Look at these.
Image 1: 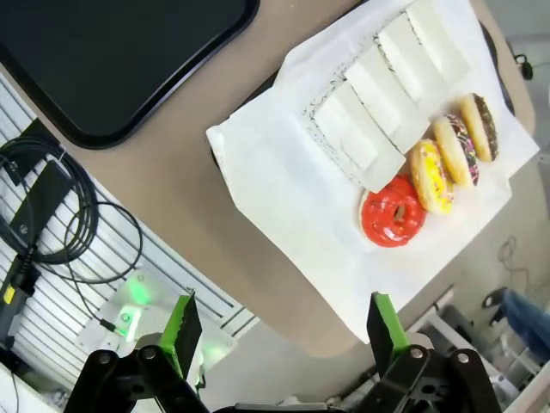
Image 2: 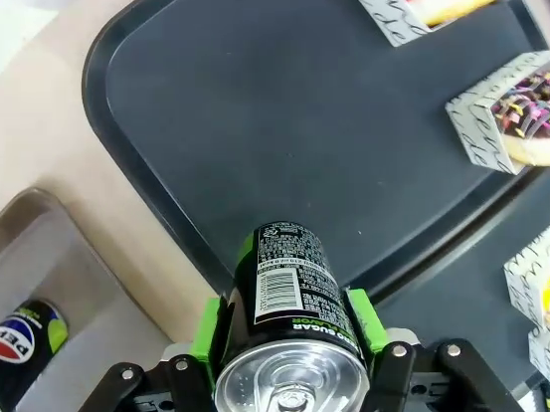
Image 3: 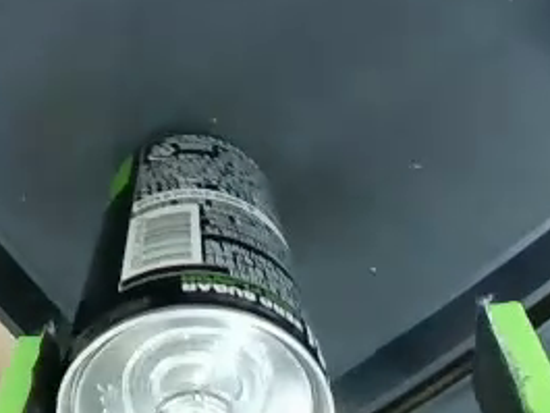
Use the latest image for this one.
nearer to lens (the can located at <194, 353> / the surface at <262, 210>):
the can located at <194, 353>
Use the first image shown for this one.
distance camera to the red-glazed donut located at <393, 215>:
35.0 cm
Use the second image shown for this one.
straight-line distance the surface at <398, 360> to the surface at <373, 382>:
1.1 cm
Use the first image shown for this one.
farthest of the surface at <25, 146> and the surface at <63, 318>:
the surface at <63, 318>
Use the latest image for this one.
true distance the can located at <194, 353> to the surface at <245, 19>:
12.5 cm
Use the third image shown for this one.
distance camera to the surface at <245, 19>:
22.1 cm
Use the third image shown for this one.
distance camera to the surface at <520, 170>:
24.9 cm
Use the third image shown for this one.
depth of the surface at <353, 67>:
23.0 cm
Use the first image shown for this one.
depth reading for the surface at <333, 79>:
29.2 cm
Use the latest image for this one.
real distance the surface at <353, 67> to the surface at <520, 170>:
7.0 cm
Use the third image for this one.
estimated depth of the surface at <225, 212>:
16.1 cm
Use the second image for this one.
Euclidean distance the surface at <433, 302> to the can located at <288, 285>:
20.9 cm
